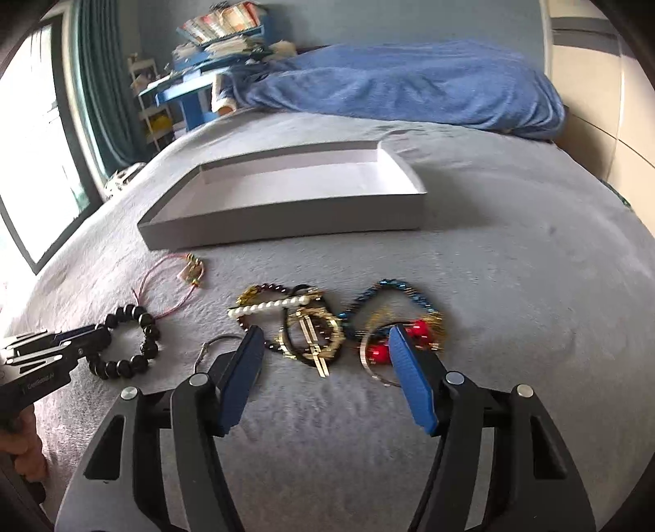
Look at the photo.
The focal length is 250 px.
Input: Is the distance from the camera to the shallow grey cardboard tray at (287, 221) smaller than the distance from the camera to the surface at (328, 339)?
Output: No.
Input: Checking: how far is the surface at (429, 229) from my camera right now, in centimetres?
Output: 22.6 cm.
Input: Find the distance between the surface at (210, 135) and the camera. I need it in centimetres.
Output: 60.5 cm.
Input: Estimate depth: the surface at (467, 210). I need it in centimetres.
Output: 24.9 cm.
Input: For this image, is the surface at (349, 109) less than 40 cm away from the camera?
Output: No.
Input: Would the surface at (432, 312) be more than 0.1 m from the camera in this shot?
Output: Yes.
